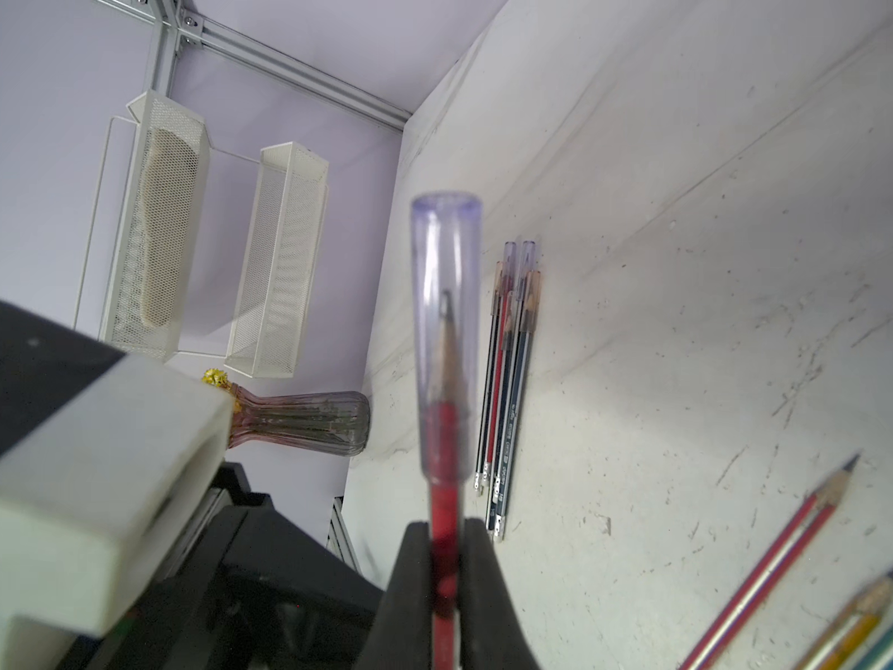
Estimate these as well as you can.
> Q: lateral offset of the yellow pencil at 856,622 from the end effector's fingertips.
About 0.138 m to the right.
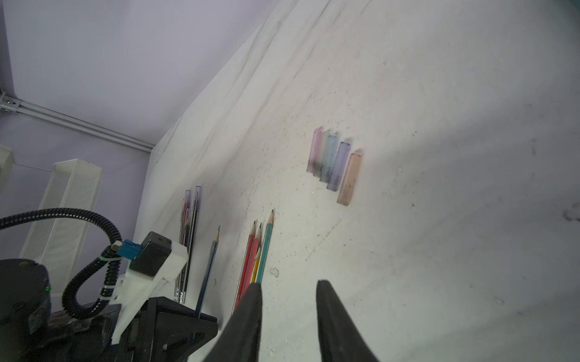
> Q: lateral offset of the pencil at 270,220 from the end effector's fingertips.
About 0.021 m to the left.
